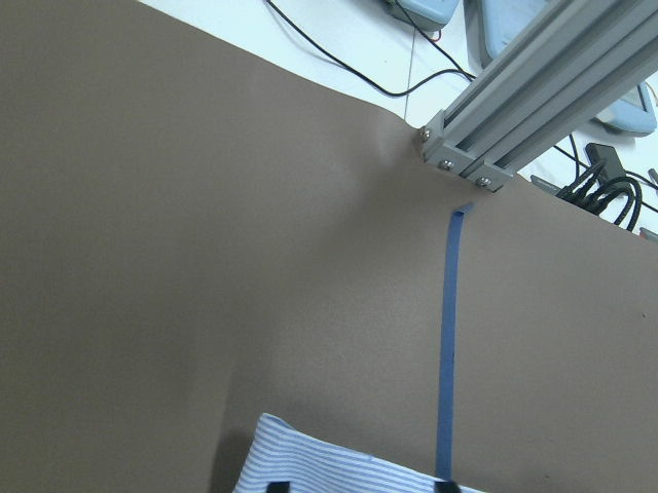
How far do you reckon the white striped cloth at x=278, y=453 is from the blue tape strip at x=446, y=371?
The distance of the white striped cloth at x=278, y=453 from the blue tape strip at x=446, y=371 is about 0.117 meters.
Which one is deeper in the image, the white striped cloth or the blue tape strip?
Ranking the blue tape strip and the white striped cloth by depth, the farther comes out as the blue tape strip.
